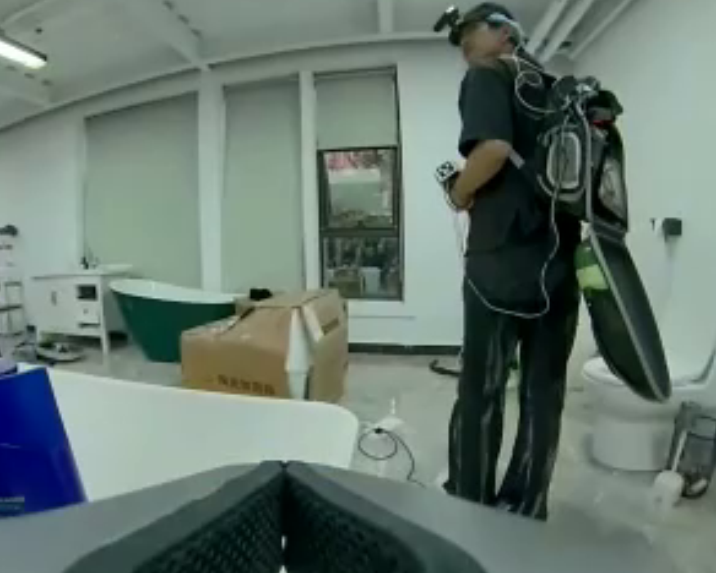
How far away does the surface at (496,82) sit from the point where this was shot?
88.9 centimeters
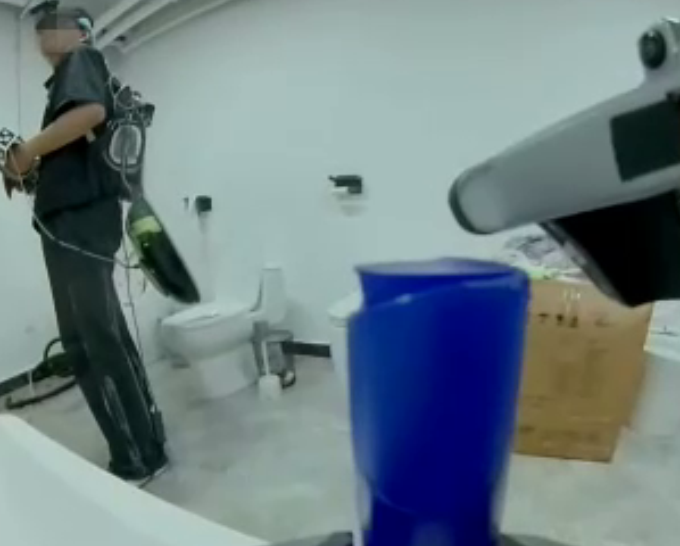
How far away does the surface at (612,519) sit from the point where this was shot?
57.7 centimeters
